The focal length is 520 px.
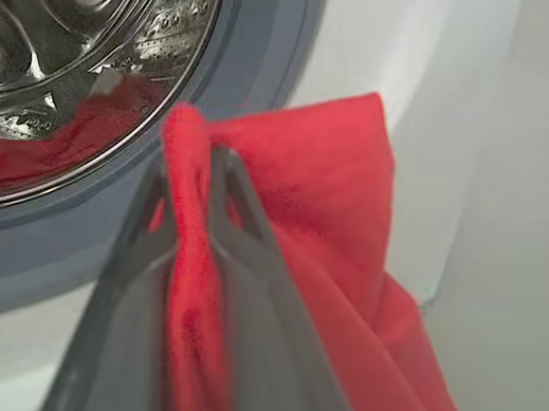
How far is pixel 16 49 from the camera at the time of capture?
1.893 ft

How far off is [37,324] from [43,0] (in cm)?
39.5

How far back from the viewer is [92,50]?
0.615m

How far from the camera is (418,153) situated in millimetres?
397

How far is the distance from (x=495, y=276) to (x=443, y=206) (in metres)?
0.230

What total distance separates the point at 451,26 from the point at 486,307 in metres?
0.413

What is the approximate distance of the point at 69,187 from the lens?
1.157ft

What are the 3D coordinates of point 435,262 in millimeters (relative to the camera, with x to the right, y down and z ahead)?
(159, 55, 564)

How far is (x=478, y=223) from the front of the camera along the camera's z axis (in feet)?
2.343

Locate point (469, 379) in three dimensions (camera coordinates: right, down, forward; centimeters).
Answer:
(19.6, 17.6, 59.2)

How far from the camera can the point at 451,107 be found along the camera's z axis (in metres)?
0.378

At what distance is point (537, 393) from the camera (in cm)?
58.0

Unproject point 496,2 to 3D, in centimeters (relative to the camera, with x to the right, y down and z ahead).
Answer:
(13.6, -12.5, 32.5)

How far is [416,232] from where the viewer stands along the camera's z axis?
0.488 meters

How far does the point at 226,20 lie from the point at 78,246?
168 millimetres

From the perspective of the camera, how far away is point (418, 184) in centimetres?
42.8
